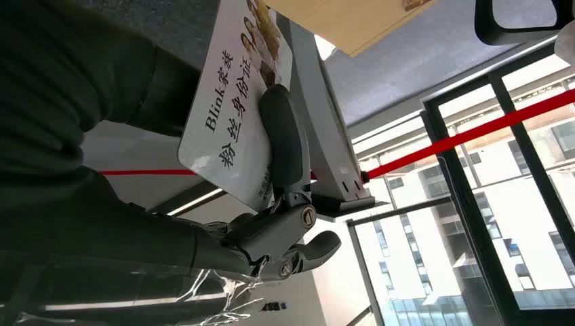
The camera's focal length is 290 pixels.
From the lens, the spot at column 286, row 29 is about 1.29 m away.
The distance separating the spot at column 302, row 97 and the spot at column 303, row 111 is roughly 0.06 m.
The distance from the camera to the spot at column 303, row 111 is 1.27 m.
Measured from the camera, the spot at column 302, row 97 is 1.27 m away.
